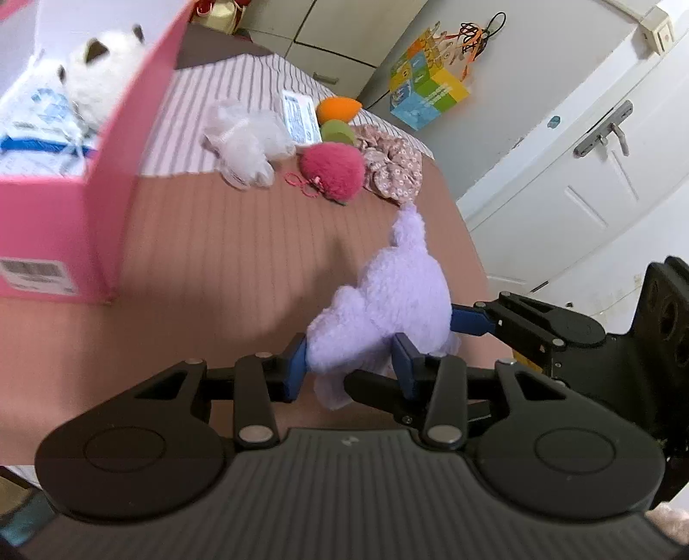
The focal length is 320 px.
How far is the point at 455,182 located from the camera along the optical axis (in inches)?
29.87

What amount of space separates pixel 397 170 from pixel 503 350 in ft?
0.778

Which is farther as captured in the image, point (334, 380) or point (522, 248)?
point (522, 248)

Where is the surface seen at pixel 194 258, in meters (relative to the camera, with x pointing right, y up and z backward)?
(-0.105, 0.005, -0.203)

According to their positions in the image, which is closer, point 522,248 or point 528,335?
point 528,335

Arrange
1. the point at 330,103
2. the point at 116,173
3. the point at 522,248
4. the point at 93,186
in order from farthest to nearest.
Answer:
the point at 522,248
the point at 330,103
the point at 116,173
the point at 93,186

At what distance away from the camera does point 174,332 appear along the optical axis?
172mm

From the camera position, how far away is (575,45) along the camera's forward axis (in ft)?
1.439

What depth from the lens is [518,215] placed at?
33.09 inches

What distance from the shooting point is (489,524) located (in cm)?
3.5

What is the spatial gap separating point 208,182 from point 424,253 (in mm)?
179

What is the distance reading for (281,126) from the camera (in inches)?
10.24

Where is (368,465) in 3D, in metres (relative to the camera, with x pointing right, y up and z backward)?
(0.004, -0.037, -0.051)

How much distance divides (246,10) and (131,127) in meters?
0.887

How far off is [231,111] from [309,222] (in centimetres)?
11.8

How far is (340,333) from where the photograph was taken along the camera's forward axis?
14.5 centimetres

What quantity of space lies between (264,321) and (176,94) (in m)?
0.257

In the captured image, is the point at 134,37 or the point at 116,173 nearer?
the point at 116,173

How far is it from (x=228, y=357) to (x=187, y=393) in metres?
0.117

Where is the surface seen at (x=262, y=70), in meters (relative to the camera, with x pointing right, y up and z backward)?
(-0.111, 0.253, -0.351)

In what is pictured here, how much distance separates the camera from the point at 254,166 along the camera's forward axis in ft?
0.796

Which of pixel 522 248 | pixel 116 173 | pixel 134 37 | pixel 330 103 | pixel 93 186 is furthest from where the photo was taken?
pixel 522 248

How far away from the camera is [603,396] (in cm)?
11.2
